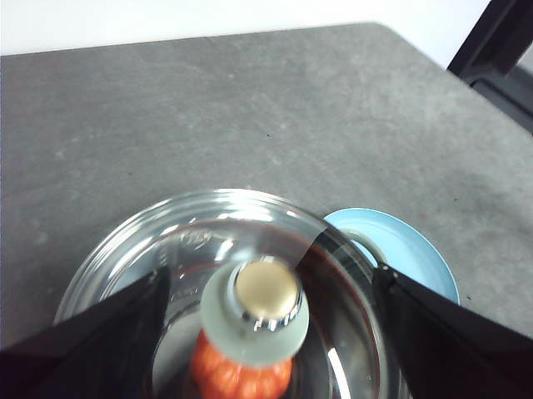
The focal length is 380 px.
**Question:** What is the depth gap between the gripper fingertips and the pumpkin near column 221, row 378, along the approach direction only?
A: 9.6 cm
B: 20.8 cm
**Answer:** A

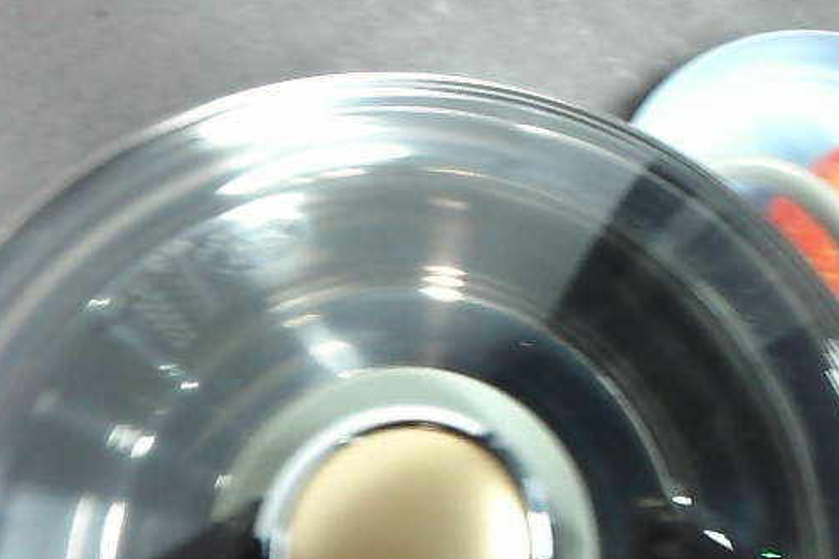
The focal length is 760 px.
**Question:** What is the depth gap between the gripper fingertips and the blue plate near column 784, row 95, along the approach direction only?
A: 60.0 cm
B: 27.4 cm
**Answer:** B

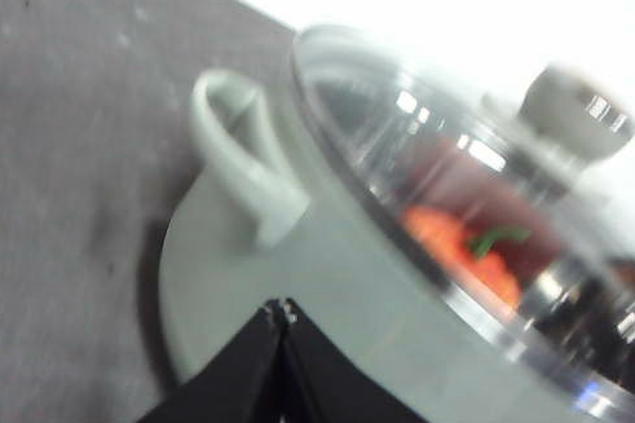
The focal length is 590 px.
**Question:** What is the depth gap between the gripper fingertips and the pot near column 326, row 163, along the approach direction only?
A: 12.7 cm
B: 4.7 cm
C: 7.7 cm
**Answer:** C

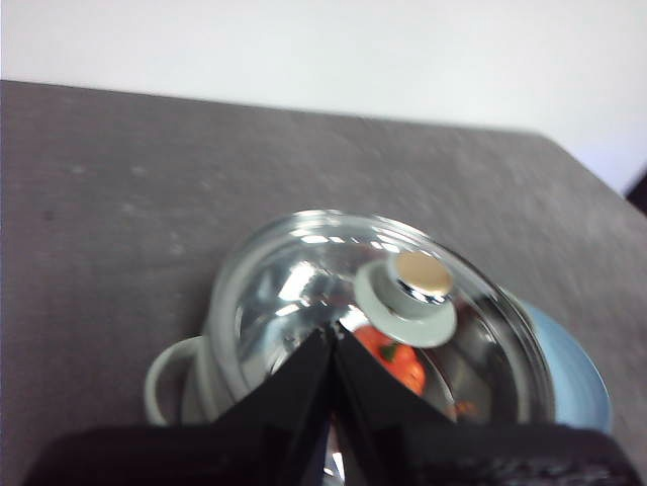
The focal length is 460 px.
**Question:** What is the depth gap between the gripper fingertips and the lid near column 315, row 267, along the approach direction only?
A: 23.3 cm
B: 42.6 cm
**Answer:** A

